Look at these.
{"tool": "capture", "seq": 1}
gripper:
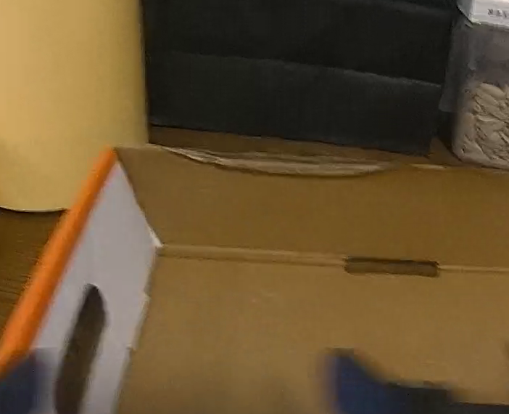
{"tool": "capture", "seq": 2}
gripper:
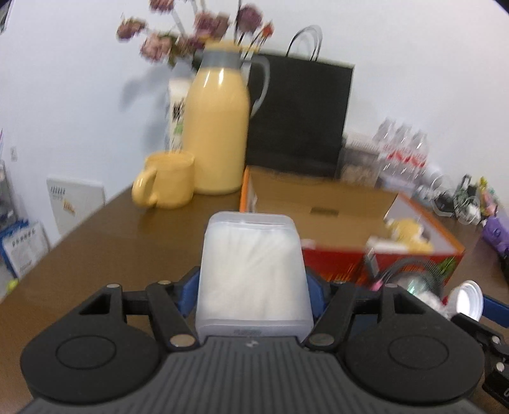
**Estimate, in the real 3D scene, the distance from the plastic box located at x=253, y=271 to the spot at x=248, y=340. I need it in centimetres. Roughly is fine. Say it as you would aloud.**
five centimetres

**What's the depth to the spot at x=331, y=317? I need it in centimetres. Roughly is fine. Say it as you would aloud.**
seven centimetres

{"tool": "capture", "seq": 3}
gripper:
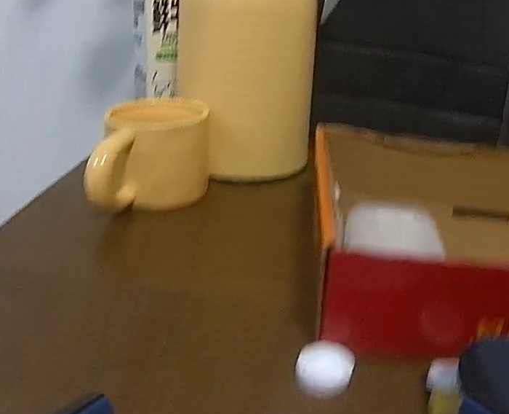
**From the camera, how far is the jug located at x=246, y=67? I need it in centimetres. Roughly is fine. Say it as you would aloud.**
fifty centimetres

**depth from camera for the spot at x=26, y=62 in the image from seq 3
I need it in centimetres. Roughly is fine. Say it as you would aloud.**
eighty-two centimetres

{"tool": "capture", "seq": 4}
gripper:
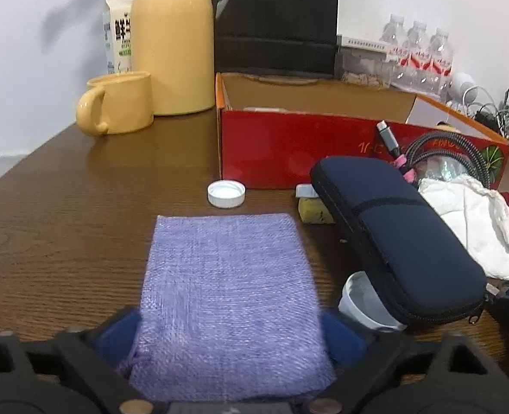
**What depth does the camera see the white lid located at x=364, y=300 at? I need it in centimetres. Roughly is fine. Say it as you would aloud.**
fifteen centimetres

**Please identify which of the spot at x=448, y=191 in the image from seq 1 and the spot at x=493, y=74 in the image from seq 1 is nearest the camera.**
the spot at x=448, y=191 in the image from seq 1

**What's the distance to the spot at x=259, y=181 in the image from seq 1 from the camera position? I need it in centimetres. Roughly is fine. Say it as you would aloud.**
twenty-nine centimetres

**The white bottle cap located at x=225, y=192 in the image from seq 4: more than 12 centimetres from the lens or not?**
yes

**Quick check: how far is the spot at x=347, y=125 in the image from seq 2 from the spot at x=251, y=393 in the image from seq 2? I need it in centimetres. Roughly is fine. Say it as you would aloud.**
seventy-two centimetres

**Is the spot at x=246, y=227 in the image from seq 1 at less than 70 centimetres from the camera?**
yes

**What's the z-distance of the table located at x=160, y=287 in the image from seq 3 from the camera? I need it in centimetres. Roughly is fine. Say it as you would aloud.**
thirty-six centimetres

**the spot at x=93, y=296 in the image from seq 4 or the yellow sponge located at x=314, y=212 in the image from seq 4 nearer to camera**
the spot at x=93, y=296 in the image from seq 4

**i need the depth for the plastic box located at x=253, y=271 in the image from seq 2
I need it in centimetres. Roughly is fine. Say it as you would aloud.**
eleven centimetres

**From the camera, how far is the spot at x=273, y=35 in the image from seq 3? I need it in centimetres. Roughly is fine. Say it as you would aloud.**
forty-nine centimetres

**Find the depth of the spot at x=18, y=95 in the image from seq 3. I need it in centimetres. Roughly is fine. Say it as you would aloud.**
eighty-five centimetres

